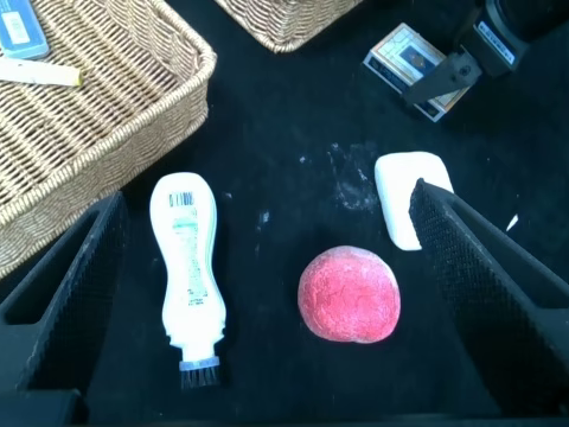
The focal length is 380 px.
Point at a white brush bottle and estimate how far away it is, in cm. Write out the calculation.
Position in the image: (186, 267)
Edges: (179, 172), (197, 369)
Size in pixels = √((197 − 179)² + (369 − 172)²) = 198 px
Real size ≈ 13.7 cm
Distance from the camera = focal length × real size ÷ size in pixels = 380 × 13.7 ÷ 198 = 26.3 cm
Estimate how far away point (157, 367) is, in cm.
26.7
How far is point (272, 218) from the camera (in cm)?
32.1
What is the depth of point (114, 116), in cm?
32.6
